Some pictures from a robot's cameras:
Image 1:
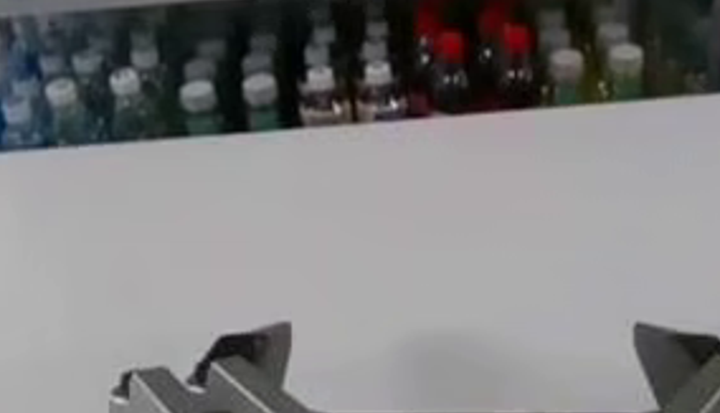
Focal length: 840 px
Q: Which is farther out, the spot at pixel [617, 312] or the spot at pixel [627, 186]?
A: spot at pixel [627, 186]
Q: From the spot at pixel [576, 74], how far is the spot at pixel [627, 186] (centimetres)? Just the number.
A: 63.7
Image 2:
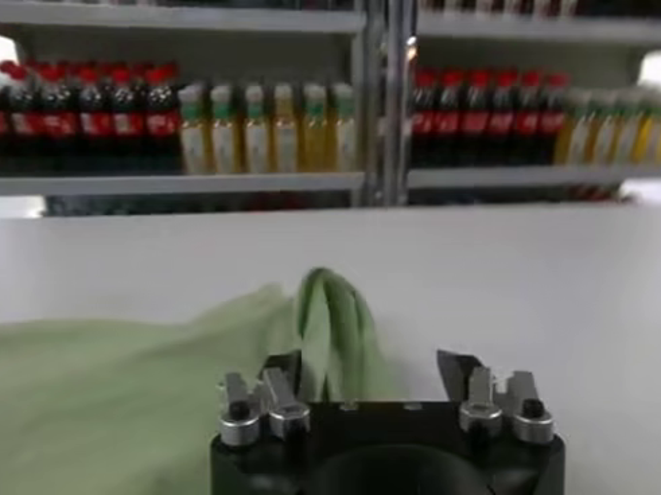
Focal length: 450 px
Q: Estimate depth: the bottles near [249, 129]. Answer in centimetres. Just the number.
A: 105.1
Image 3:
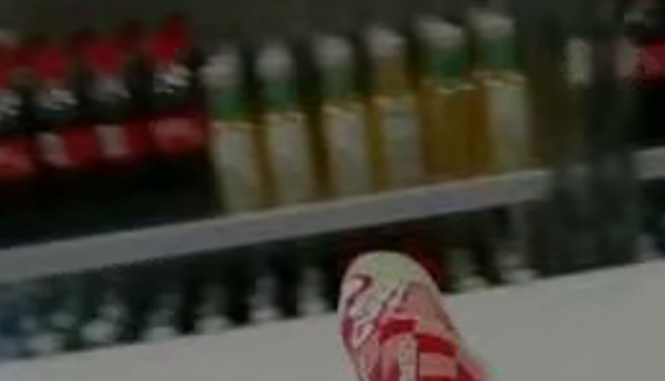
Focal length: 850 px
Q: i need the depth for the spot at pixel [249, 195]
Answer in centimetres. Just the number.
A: 111.5
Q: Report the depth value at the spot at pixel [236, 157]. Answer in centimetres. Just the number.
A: 110.2
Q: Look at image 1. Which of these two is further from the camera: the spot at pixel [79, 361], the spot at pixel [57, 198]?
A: spot at pixel [57, 198]
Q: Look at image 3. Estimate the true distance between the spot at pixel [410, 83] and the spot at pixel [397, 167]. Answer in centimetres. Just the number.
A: 11.3
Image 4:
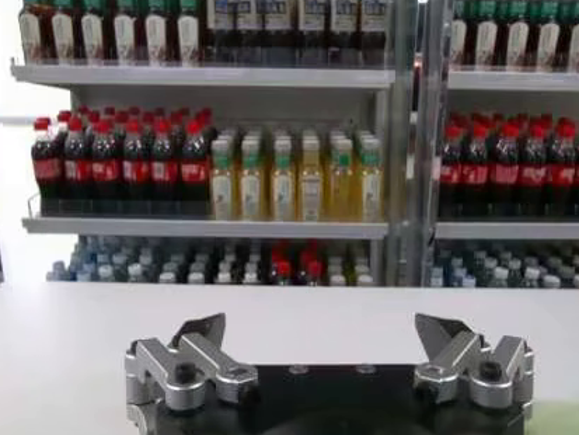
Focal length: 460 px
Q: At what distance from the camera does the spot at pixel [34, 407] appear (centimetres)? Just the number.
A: 37.9
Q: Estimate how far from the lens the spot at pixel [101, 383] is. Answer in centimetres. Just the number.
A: 40.9
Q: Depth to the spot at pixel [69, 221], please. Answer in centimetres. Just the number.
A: 111.8
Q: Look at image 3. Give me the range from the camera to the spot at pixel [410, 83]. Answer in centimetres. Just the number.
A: 112.6
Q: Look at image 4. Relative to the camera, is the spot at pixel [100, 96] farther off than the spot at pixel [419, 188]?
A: yes
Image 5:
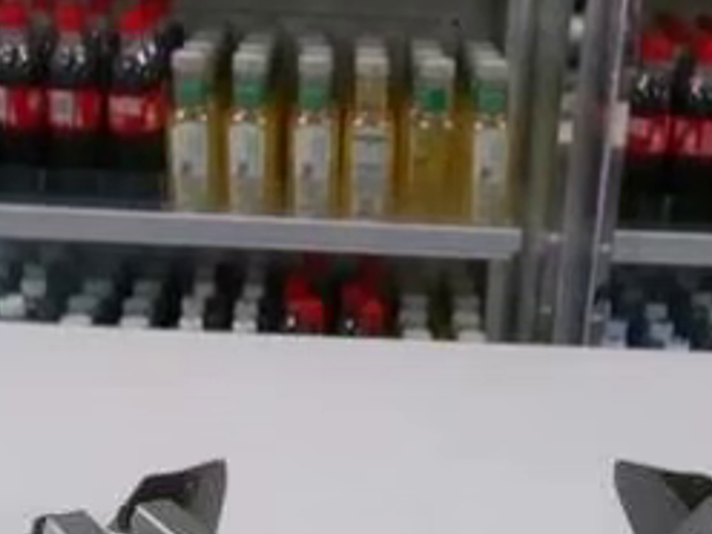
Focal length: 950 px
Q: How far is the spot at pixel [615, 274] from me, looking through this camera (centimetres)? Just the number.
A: 141.9
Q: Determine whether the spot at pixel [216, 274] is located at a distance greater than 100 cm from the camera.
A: yes
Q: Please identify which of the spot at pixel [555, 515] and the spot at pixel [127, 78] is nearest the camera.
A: spot at pixel [555, 515]
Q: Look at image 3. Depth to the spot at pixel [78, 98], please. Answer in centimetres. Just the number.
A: 108.9
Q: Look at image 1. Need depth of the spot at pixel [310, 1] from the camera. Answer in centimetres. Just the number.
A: 115.6
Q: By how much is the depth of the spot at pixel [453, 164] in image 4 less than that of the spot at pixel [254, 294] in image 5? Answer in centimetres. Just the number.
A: 19.7
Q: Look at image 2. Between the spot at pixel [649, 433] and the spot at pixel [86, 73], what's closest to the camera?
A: spot at pixel [649, 433]
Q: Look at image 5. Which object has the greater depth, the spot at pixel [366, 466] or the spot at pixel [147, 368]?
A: spot at pixel [147, 368]
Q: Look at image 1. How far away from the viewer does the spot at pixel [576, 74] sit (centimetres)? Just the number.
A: 94.6
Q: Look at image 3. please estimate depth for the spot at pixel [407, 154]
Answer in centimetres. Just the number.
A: 111.3
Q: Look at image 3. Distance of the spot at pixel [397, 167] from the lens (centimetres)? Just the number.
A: 111.7
